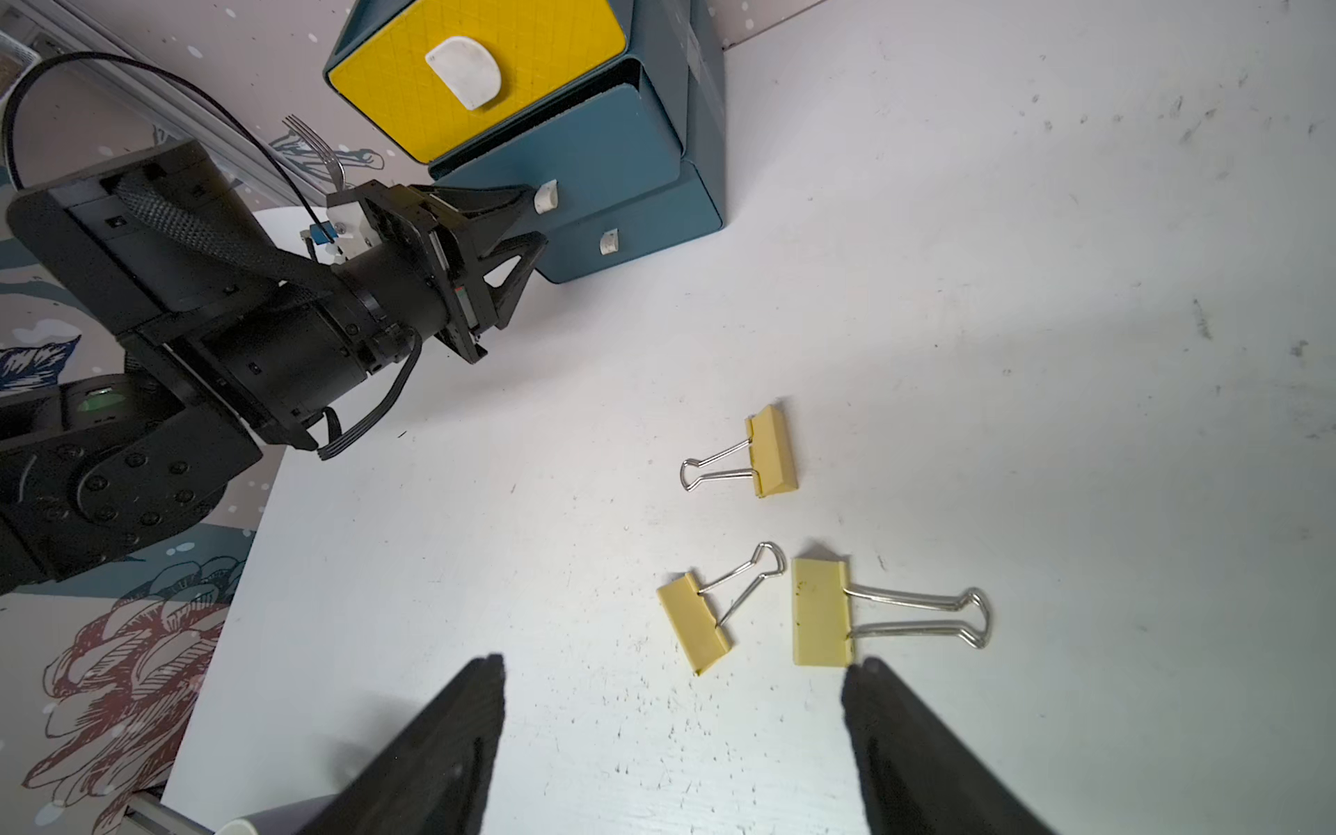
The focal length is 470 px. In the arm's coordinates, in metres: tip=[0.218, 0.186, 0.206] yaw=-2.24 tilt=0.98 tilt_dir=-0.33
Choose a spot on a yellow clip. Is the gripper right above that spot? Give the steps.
Yellow clip: at (772, 474)
Where the gripper would land: (831, 663)
Offset right in the image ~ -0.023 m
Offset up in the image ~ 0.099 m
Image right, in the arm's axes = (cos(yaw), sin(yaw)) = (cos(-2.24), sin(-2.24)) = (-0.620, -0.784)
Image up, in the arm's axes = (-sin(yaw), cos(yaw)) = (0.784, -0.620)
Move = offset right * image right + offset up * image up = -0.023 * (-0.620, -0.784) + 0.099 * (0.784, -0.620) = (0.092, -0.043) m
Goal = tip + move = (0.218, 0.186) + (0.092, -0.043) = (0.310, 0.143) m
Length of the move = sqrt(0.092**2 + (-0.043)**2) = 0.102 m
Lined up (within 0.02 m)? 0.102 >= 0.02, so no
